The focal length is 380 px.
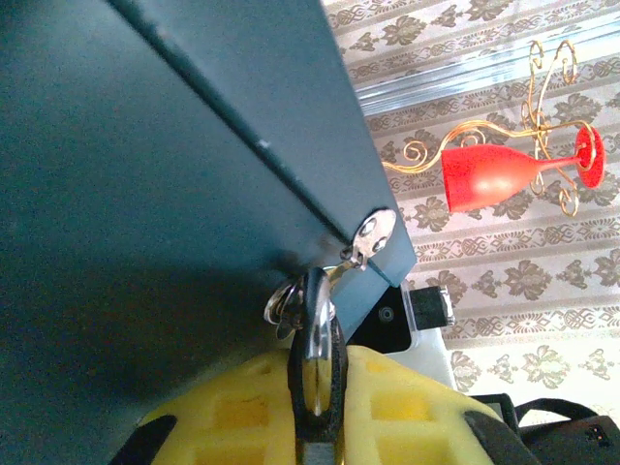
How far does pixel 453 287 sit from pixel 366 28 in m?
0.464

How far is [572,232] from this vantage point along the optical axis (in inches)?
24.84

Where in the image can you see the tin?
(146, 194)

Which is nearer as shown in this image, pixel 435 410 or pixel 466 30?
pixel 435 410

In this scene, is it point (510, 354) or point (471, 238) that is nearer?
point (510, 354)

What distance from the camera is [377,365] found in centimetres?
8.1

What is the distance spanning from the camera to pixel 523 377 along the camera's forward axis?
0.612 meters

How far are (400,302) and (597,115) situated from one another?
0.679 meters

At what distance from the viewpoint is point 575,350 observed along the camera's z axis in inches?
23.53

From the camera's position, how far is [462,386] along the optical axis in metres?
0.635

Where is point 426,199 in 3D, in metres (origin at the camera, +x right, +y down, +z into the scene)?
(0.216, -0.065, 0.718)

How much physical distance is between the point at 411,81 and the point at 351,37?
0.178 metres

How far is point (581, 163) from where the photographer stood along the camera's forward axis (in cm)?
45.9

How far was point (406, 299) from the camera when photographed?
0.676 ft

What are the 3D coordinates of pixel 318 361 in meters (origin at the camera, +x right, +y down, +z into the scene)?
(0.001, 0.025, 0.074)

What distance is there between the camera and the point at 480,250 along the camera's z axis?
2.200 feet

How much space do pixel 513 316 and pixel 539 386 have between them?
0.114 metres

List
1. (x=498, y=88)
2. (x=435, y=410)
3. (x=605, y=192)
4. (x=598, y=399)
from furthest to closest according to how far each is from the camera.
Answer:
1. (x=498, y=88)
2. (x=605, y=192)
3. (x=598, y=399)
4. (x=435, y=410)
